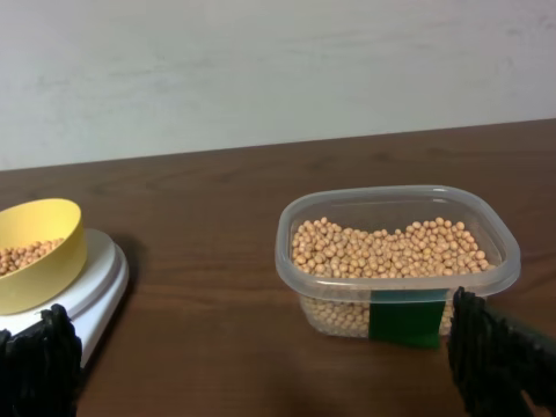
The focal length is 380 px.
Query: Who's closer to the camera, point column 550, row 270 or point column 456, row 278?
Result: point column 456, row 278
Query: Along the viewing direction, how far away is point column 1, row 165? A rough figure will do. Say it as you would aloud.
Result: six hundred fifty-five millimetres
Query: From the camera, how far is point column 125, row 279? A rough figure will do. Say it as you would aloud.
Result: three hundred forty-five millimetres
Query: Which is at less depth: point column 65, row 227 or point column 27, row 79?
Result: point column 65, row 227
